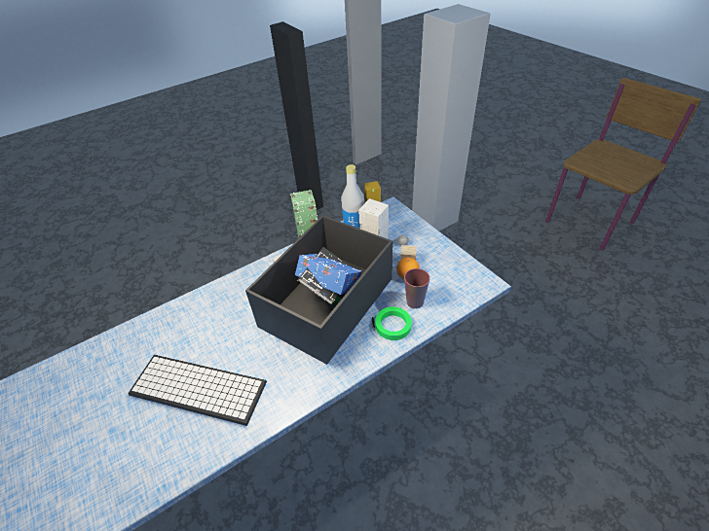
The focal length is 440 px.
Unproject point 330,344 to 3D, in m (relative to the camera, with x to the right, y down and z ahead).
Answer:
(-0.067, 0.218, 1.205)

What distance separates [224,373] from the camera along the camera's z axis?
1207 millimetres

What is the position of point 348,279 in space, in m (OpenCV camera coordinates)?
(-0.019, 0.040, 1.223)

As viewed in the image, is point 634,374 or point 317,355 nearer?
point 317,355

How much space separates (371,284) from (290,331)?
0.276 metres

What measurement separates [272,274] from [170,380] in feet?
1.327

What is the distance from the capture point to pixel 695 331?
2373mm

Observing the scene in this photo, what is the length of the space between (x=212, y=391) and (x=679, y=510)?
6.196 feet

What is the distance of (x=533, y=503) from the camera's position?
5.963 feet

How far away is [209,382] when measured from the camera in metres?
1.192

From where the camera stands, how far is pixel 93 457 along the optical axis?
42.21 inches

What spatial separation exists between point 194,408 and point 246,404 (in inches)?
5.49

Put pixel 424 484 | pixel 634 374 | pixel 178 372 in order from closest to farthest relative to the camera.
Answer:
pixel 178 372 < pixel 424 484 < pixel 634 374

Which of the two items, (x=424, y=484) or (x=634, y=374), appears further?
(x=634, y=374)

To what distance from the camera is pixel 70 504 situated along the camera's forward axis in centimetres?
99.7

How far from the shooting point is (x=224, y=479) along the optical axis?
1923 millimetres

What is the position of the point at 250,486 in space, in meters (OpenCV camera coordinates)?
(-0.454, 0.967, 1.899)

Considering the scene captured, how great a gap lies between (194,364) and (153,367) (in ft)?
0.384

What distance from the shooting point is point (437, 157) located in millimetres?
2602

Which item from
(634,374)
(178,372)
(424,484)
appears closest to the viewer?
(178,372)

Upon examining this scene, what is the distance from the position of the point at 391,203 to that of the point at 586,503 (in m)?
1.450

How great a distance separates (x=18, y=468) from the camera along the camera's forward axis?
106.0 cm
